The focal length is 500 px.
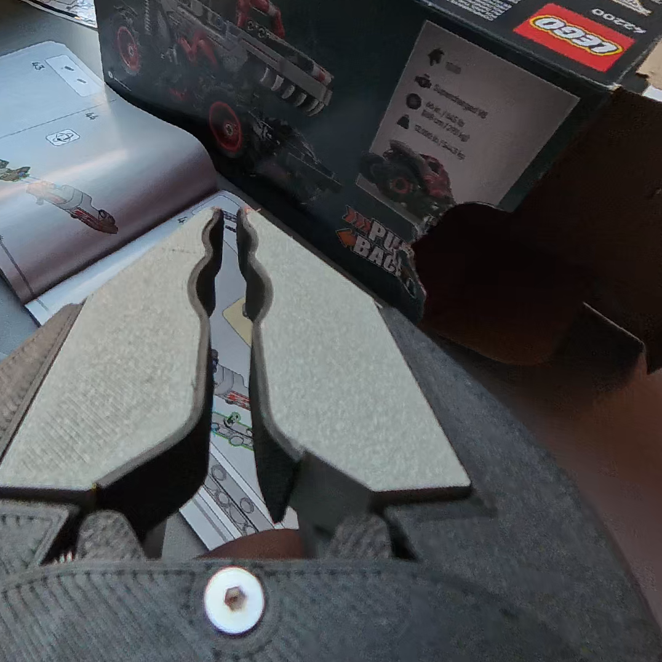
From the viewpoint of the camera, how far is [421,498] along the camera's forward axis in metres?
0.071

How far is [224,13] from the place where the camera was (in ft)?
0.663

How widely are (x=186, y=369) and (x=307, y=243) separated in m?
0.208

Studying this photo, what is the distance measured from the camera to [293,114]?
22.1cm

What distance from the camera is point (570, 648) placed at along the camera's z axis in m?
0.057

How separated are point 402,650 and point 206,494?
0.538ft

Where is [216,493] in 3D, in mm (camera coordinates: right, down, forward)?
(-49, 63, 204)

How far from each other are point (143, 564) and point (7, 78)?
14.00 inches

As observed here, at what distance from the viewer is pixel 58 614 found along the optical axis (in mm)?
49

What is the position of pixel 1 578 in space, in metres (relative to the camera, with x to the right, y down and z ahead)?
(-0.037, 0.027, 0.053)

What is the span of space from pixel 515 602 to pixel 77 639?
1.80 inches

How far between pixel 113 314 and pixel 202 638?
0.186ft

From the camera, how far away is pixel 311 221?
0.264 metres

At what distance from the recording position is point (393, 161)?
0.206 metres

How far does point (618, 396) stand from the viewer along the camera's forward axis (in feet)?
0.929

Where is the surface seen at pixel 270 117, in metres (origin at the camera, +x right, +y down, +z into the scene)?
(-0.031, -0.107, 0.230)

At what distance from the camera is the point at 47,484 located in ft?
0.202
